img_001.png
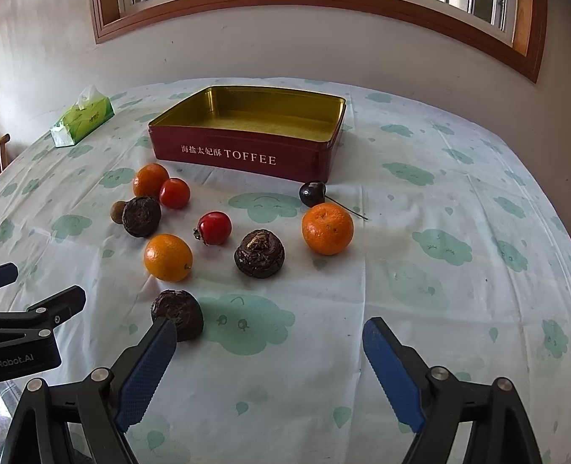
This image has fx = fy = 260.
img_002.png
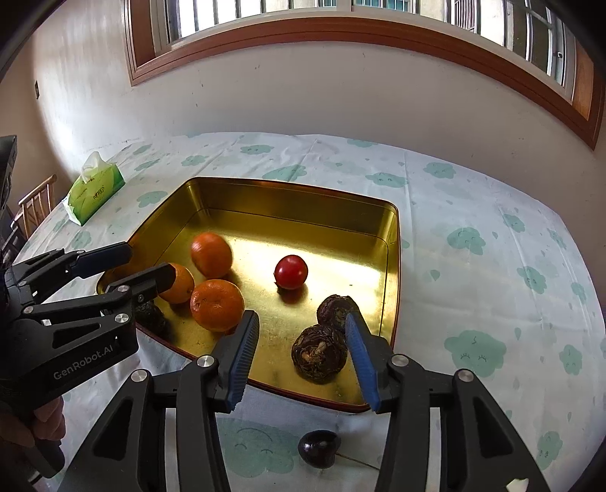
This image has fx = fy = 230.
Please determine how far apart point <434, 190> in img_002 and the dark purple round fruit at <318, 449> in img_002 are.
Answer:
35.8 cm
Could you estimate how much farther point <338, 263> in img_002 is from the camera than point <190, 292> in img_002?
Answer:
3.5 cm
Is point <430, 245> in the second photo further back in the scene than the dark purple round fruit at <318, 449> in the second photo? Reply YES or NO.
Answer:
YES
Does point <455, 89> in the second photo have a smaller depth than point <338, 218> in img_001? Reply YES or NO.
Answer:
NO
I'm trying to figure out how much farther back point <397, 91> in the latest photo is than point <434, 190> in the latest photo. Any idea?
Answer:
9.0 cm
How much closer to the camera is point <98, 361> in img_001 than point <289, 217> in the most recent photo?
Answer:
12.5 cm
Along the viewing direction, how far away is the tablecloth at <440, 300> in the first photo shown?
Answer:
18.5 cm
